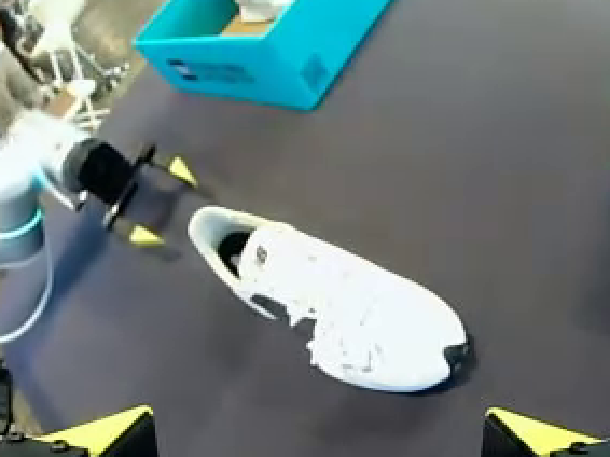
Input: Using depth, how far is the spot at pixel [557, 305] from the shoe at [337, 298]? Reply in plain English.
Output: About 20.1 centimetres, straight-line.
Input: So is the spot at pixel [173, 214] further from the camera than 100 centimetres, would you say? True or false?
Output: false
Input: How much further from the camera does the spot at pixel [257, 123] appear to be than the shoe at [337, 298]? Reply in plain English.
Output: The spot at pixel [257, 123] is 29.5 centimetres farther back.
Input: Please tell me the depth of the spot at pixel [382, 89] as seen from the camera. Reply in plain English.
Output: Close to 58.4 centimetres.
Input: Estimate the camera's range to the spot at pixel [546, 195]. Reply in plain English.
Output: It's 41.1 centimetres away.
